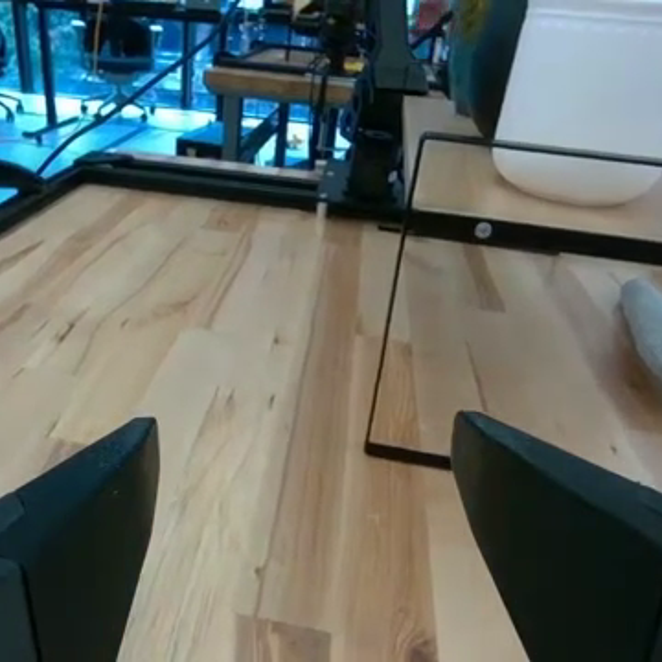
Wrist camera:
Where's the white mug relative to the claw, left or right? right
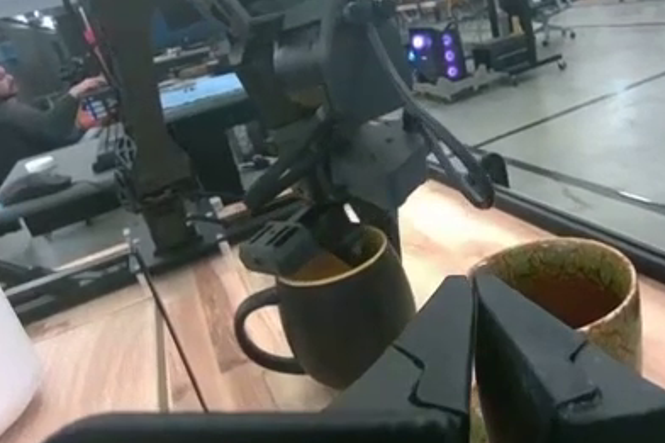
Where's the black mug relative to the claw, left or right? left
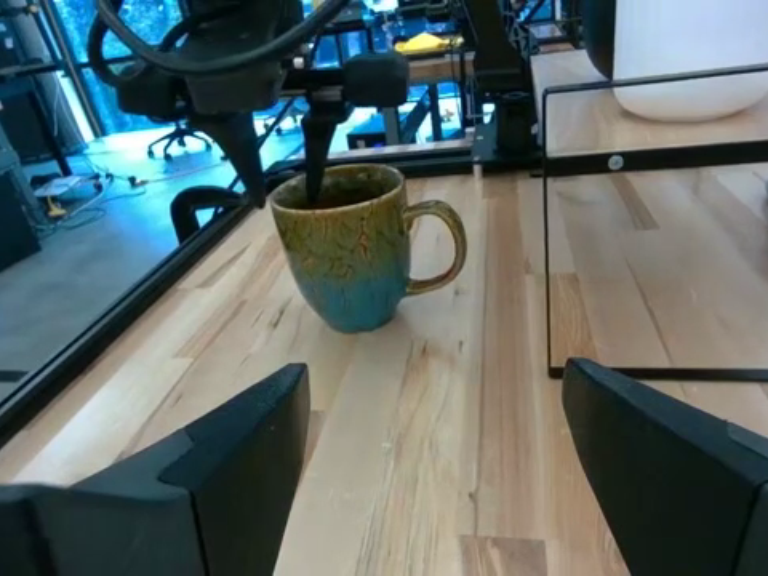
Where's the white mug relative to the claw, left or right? right
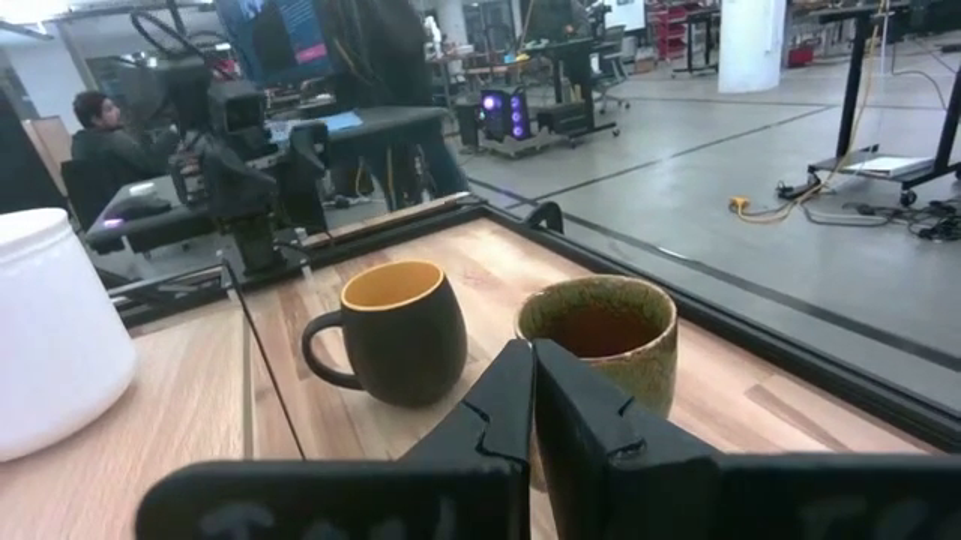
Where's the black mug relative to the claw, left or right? left
